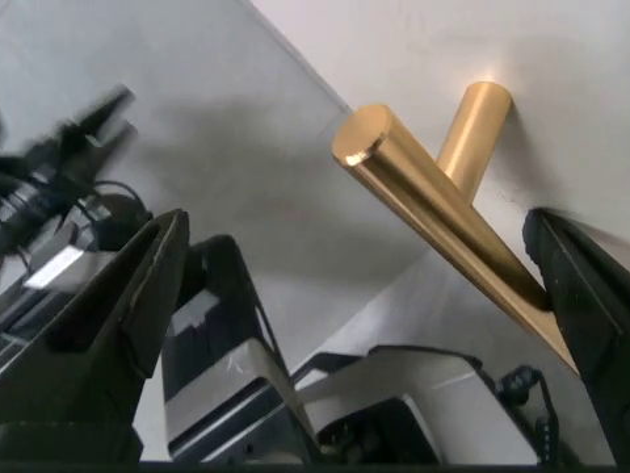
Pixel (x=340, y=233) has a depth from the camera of 81.8cm.
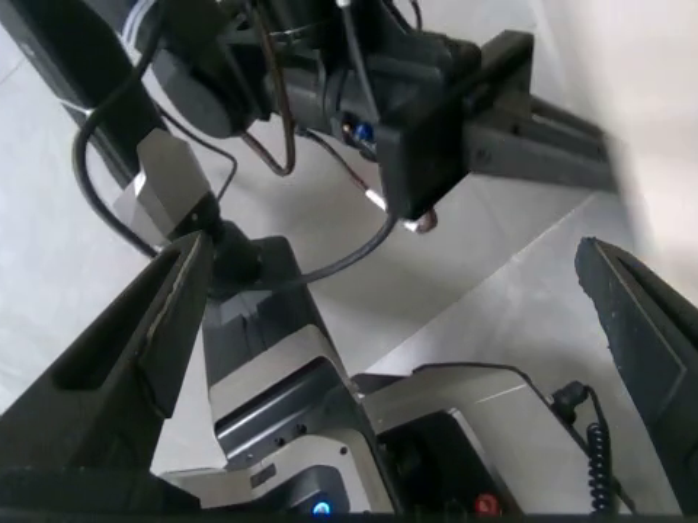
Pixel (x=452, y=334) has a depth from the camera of 94.9cm.
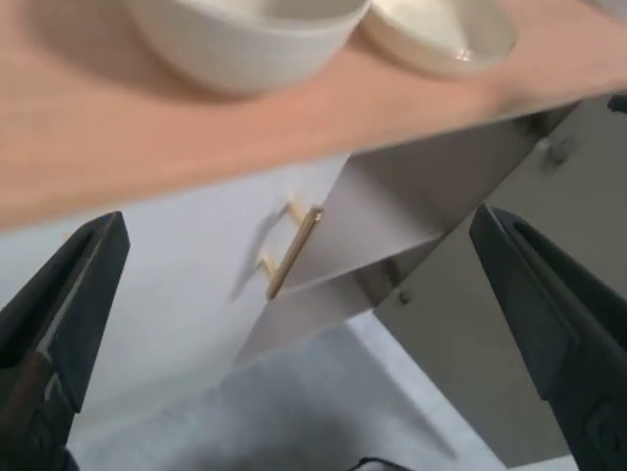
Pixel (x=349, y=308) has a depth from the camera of 100.3cm.
